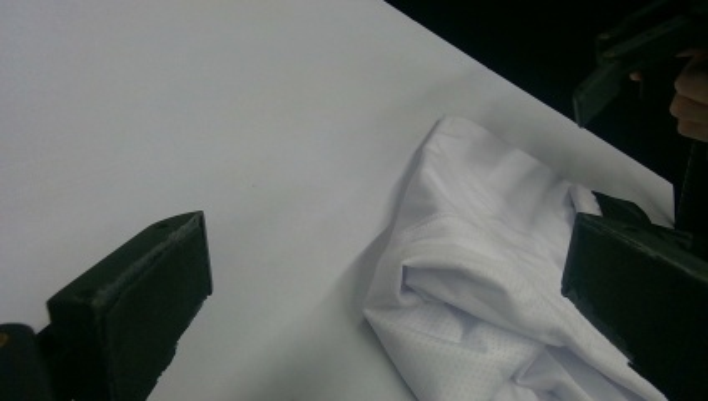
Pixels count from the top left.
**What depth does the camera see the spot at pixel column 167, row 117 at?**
Around 0.197 m.

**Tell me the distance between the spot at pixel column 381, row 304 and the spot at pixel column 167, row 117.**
About 0.151 m.

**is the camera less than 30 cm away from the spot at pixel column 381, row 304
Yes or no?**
yes

